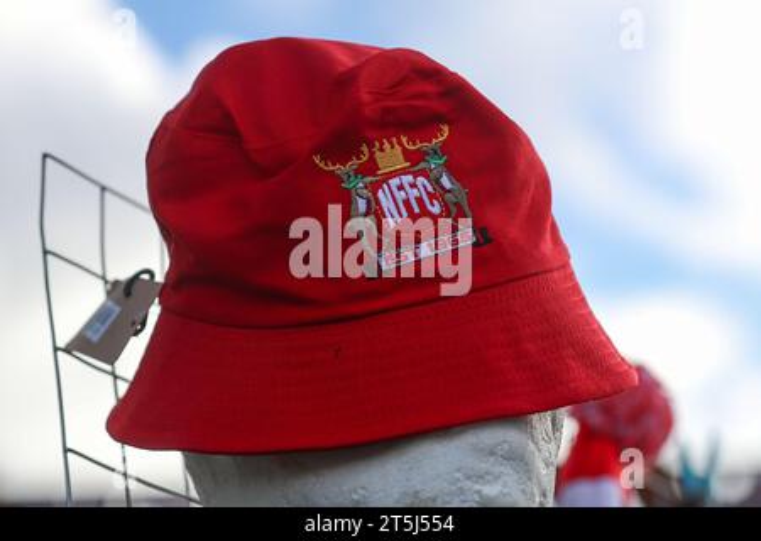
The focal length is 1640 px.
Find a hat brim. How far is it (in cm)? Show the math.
Position in the image: (371, 372)
Edges: (112, 413), (609, 342)
Size in pixels = √((609 - 112)² + (413 - 342)²) = 502 px
Physical size ≈ 25.8 cm
Depth = focal length × physical size / size in pixels = 1640 × 25.8 / 502 = 84.3 cm
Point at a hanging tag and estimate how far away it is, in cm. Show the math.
Position in the image: (115, 320)
Edges: (85, 354), (151, 273)
Size in pixels = √((151 - 85)² + (354 - 273)²) = 104 px
Physical size ≈ 6.6 cm
Depth = focal length × physical size / size in pixels = 1640 × 6.6 / 104 = 104.1 cm
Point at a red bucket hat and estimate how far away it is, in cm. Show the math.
Position in the image: (350, 328)
Edges: (158, 222), (635, 374)
Size in pixels = √((635 - 158)² + (374 - 222)²) = 501 px
Physical size ≈ 26.3 cm
Depth = focal length × physical size / size in pixels = 1640 × 26.3 / 501 = 86.1 cm
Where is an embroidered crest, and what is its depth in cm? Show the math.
Position in the image: (408, 195)
Edges: (317, 154), (477, 245)
Size in pixels = √((477 - 317)² + (245 - 154)²) = 184 px
Physical size ≈ 9.7 cm
Depth = focal length × physical size / size in pixels = 1640 × 9.7 / 184 = 86.5 cm
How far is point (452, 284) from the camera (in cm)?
84.7
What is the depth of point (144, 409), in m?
0.872
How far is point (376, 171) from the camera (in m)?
0.864
